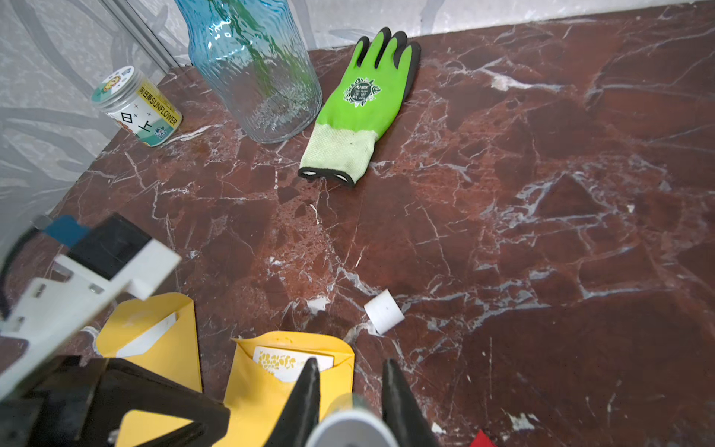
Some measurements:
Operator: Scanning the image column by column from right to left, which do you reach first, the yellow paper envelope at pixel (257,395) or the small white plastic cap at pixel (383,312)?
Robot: the small white plastic cap
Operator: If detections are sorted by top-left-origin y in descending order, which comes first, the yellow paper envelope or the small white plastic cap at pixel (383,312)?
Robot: the yellow paper envelope
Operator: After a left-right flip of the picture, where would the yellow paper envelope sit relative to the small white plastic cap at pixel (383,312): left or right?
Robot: right
